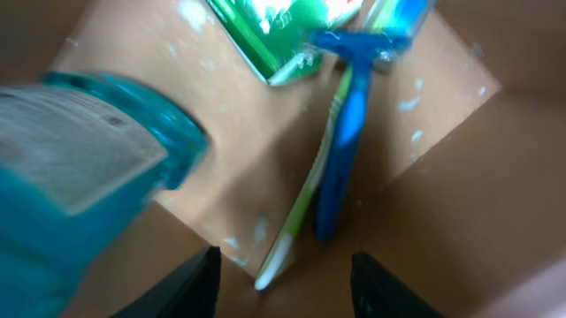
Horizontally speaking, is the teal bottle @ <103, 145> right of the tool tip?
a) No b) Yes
a
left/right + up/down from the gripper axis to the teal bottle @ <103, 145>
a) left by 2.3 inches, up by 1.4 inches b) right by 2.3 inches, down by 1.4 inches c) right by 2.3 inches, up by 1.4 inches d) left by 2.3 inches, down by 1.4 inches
a
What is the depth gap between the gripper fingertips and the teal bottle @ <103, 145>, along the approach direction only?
0.6 inches.
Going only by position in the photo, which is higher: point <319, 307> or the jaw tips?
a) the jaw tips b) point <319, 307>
a
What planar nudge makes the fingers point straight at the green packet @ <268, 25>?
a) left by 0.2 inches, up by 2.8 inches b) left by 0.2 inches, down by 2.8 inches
a
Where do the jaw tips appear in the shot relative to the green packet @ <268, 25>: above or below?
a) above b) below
b
